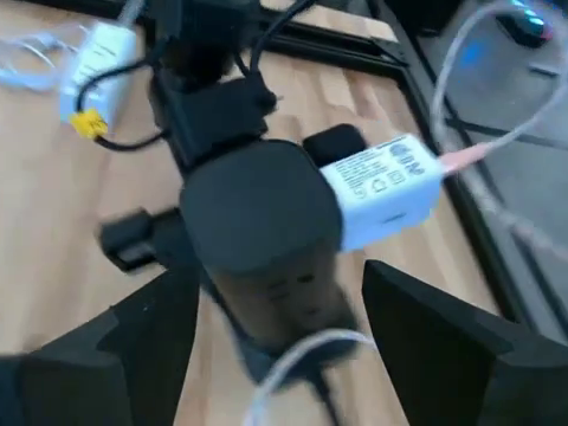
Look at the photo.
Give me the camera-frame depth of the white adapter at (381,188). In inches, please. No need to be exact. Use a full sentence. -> Looking through the camera, the white adapter at (381,188) is about 6 inches away.
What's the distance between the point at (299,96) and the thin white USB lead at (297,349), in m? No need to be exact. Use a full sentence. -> The thin white USB lead at (297,349) lies at a distance from the point at (299,96) of about 0.40 metres.
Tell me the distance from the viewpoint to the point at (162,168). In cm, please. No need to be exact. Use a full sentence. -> Along the camera's viewing axis, the point at (162,168) is 39 centimetres out.
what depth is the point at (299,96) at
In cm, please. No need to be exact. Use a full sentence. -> The depth of the point at (299,96) is 53 centimetres.
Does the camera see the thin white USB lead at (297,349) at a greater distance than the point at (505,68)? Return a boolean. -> false
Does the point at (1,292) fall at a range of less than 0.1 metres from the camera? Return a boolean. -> false
